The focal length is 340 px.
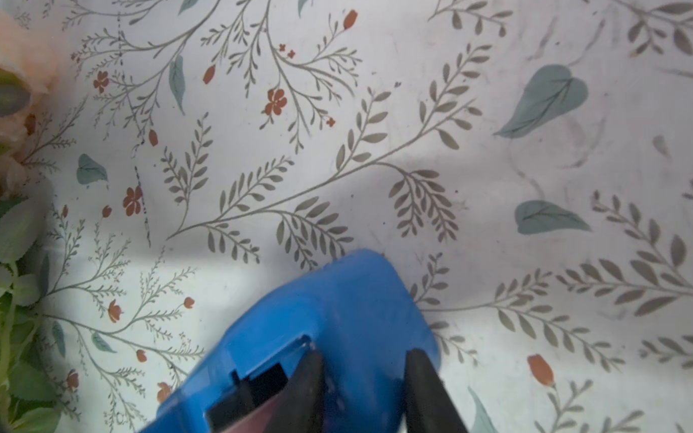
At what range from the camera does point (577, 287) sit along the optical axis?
114 mm

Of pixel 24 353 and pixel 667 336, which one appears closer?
pixel 667 336

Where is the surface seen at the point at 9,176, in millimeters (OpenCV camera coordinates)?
(-231, -27, 244)

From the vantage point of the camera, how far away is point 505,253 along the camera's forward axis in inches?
4.84

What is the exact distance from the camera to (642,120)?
4.11 inches

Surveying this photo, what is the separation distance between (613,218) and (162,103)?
0.23 metres

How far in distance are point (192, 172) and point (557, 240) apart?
176 mm

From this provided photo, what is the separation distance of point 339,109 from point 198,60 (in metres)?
0.10

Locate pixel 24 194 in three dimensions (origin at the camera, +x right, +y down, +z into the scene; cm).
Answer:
(-22.8, -1.6, 25.3)

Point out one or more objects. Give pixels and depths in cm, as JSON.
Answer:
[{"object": "blue tape dispenser", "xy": [330, 344], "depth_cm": 9.8}]

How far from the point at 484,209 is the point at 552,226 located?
0.02 meters

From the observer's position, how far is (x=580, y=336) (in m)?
0.11

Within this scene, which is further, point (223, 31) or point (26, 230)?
point (26, 230)

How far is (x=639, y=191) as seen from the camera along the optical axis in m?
0.11

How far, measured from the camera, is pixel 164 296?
7.68 inches

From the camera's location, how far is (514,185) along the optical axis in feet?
0.40

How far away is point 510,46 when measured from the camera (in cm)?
12.0

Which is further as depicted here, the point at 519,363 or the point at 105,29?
the point at 105,29
